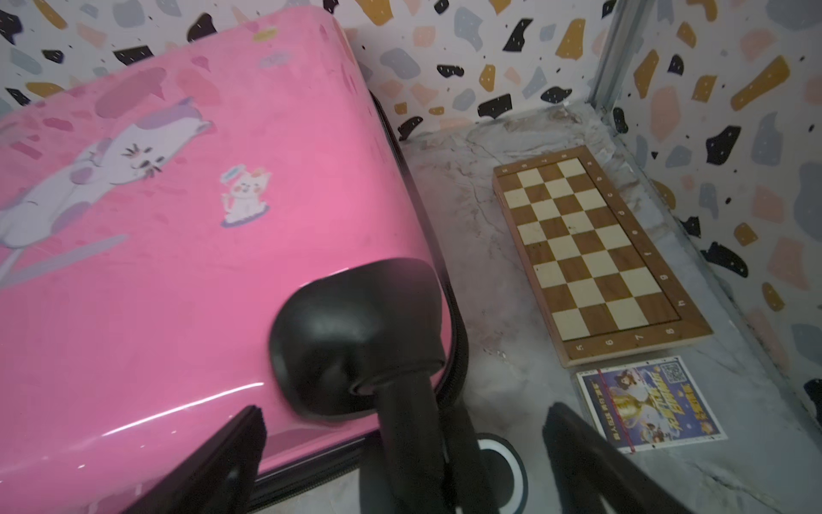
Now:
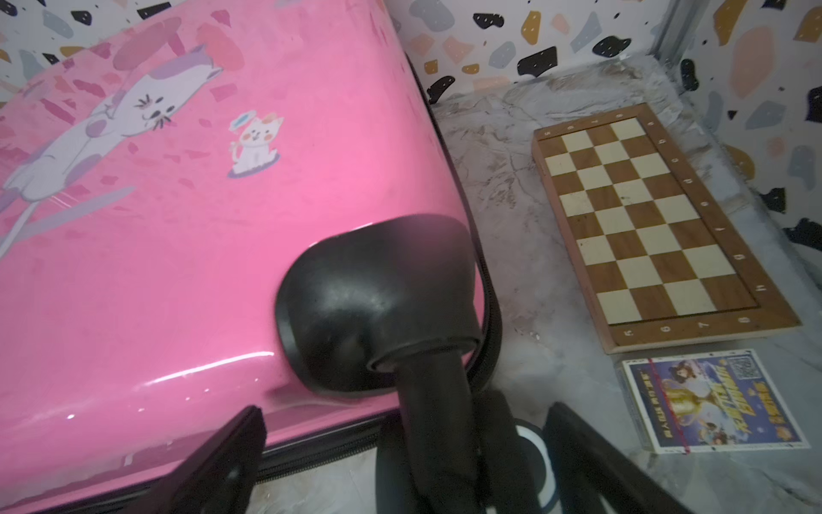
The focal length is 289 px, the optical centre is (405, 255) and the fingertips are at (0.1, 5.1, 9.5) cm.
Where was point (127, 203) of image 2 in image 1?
[119, 251]
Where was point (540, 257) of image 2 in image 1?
[503, 281]
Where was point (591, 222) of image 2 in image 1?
[545, 249]
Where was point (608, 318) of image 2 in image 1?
[562, 335]
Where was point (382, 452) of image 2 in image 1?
[364, 468]
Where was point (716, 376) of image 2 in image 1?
[652, 382]
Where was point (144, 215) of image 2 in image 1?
[137, 262]
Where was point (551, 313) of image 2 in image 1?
[515, 332]
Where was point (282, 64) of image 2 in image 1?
[268, 123]
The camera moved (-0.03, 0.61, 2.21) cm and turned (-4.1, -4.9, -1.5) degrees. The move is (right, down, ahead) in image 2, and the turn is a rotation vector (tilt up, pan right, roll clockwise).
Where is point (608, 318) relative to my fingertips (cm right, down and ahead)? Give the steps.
In image 1: (562, 335)
Lens distortion: small
Without the rotation = (562, 335) rotated by (4.1, 4.9, 1.5) degrees = (590, 321)
Shift in x = 590 - 608 = -18 px
Pixels from centre = 590 - 405 = 185 px
Depth = (focal length * move right - pixels from centre * move ahead) / shift = (289 * (-0.03) - 185 * 2.21) / (-18) = (-8.67 - 408.85) / (-18) = -417.52 / (-18) = 23.2 cm
Right of the camera ~ 16.4 cm
Down from the camera ~ 4.7 cm
From the fingertips = (right, down, depth) - fingertips = (16.4, 4.7, 23.2) - (0.1, 5.1, 9.5) = (16.3, -0.4, 13.7) cm
Would the fingertips close on that exact spot? no
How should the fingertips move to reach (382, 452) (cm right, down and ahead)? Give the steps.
In image 1: (364, 468)
Lens distortion: small, but non-square pixels can throw off triangulation
Depth by eye ~ 10.8 cm
Right of the camera ~ -0.9 cm
Down from the camera ~ 6.9 cm
From the fingertips = (right, down, depth) - fingertips = (-0.9, 6.9, 10.8) - (0.1, 5.1, 9.5) = (-1.0, 1.8, 1.3) cm
Would the fingertips close on that exact spot? no
